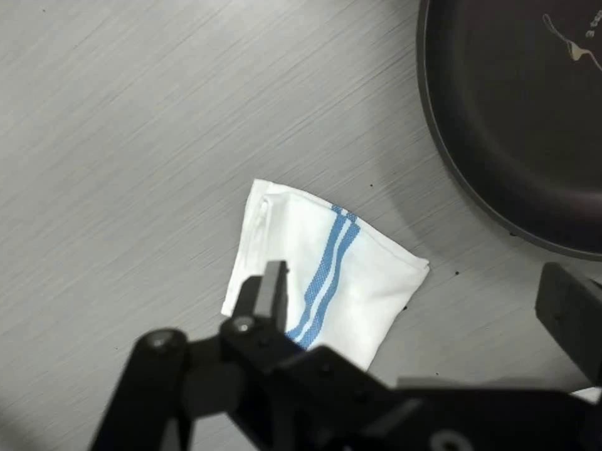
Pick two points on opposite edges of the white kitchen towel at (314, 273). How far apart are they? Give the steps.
Real size ≈ 15.3 cm
Edge pixels: (239, 242), (400, 310)
Size in the image = sqrt((400 - 239)^2 + (310 - 242)^2) = 175 px
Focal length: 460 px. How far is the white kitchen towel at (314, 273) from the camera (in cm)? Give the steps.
Depth = focal length * real size / size in the image = 460 * 15.3 / 175 = 40.2 cm
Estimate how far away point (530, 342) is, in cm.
42.6
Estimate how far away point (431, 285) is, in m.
0.413
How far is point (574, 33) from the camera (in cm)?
33.2
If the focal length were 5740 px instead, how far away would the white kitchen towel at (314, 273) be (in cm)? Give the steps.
Depth = focal length * real size / size in the image = 5740 * 15.3 / 175 = 501.8 cm
